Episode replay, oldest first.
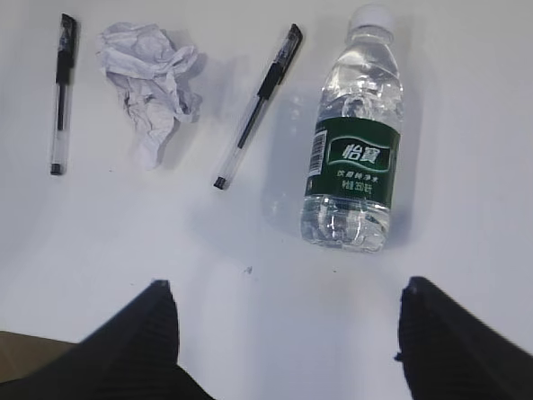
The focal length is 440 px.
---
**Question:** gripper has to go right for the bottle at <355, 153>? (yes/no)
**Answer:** yes

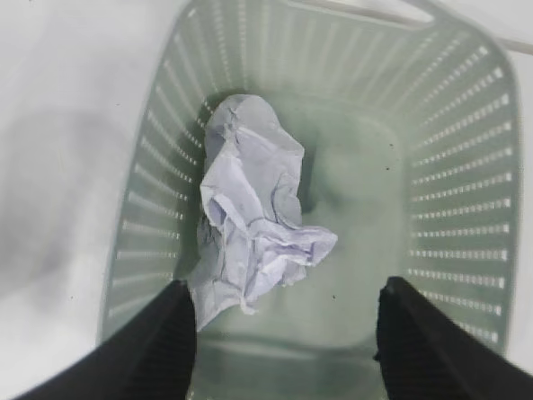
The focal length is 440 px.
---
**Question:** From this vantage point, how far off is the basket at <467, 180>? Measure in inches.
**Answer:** I'd estimate 8.3 in.

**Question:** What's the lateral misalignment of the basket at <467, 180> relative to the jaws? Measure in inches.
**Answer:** Looks like 3.5 in right.

